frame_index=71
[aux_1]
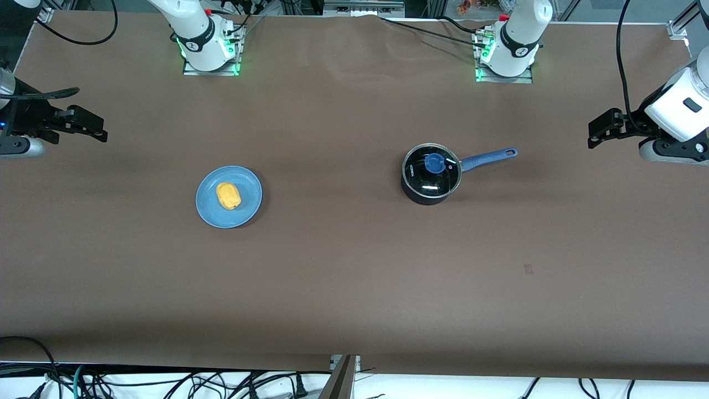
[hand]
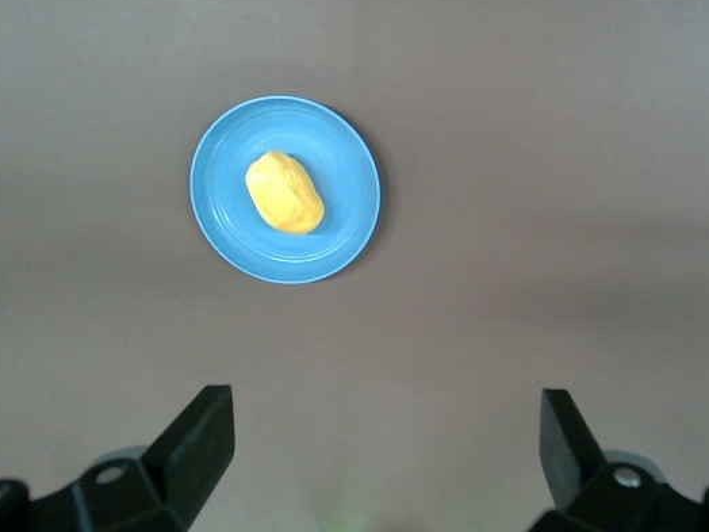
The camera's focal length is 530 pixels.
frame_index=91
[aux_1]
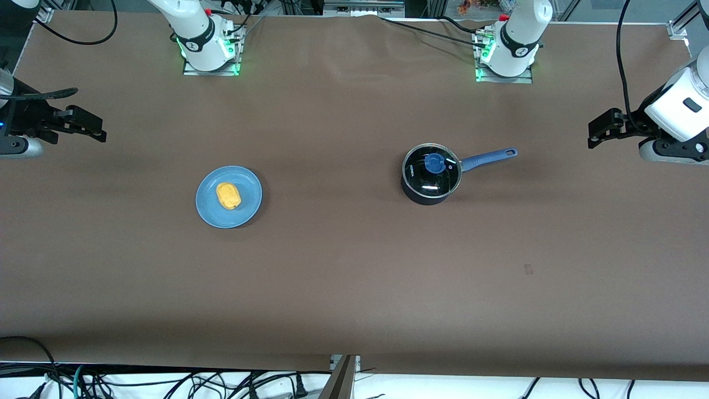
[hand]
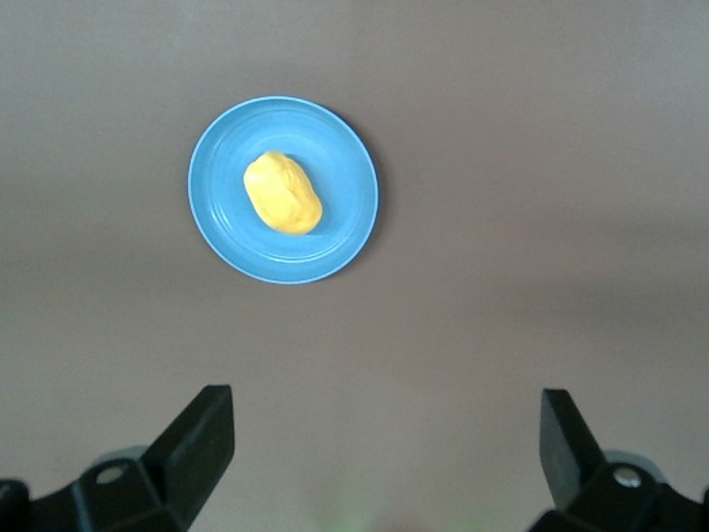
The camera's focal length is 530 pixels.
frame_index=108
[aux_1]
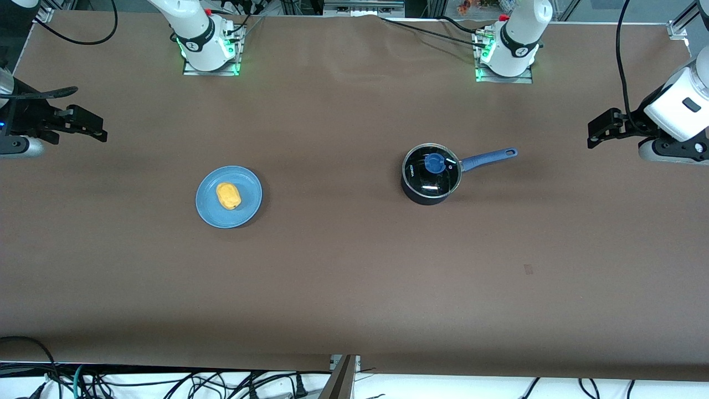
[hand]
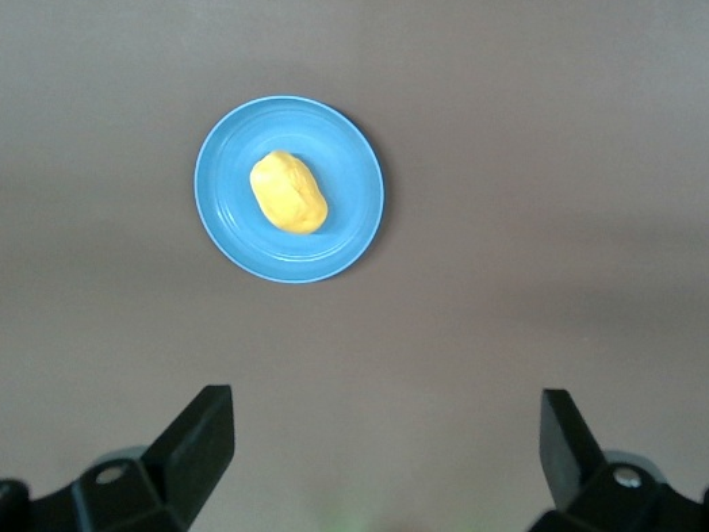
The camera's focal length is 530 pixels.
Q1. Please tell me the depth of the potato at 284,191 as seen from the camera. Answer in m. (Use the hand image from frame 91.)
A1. about 0.51 m

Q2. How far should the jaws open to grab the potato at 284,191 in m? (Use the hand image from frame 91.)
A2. about 0.06 m

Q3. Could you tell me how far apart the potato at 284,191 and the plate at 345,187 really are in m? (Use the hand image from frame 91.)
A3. about 0.07 m

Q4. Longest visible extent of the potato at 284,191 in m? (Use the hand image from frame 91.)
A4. about 0.09 m

